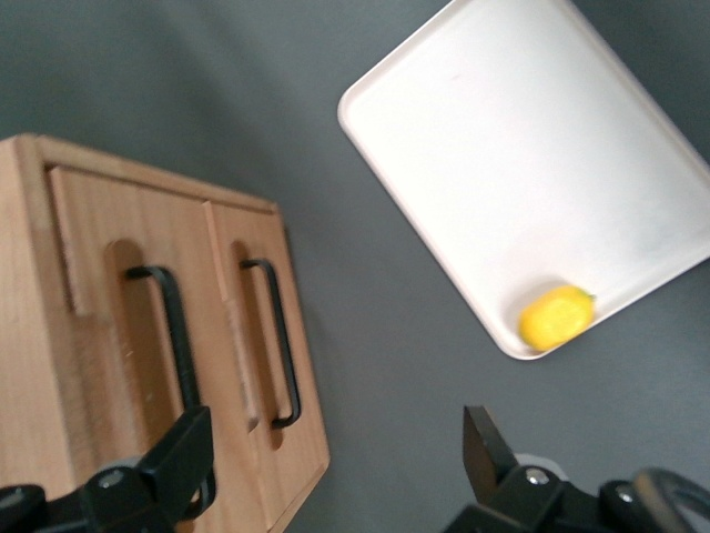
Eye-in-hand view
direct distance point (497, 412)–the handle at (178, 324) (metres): 0.376
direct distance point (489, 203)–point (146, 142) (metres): 0.479
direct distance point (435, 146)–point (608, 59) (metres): 0.198
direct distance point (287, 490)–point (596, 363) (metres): 0.353
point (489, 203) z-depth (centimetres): 48.5
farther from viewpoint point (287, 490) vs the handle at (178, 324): point (287, 490)
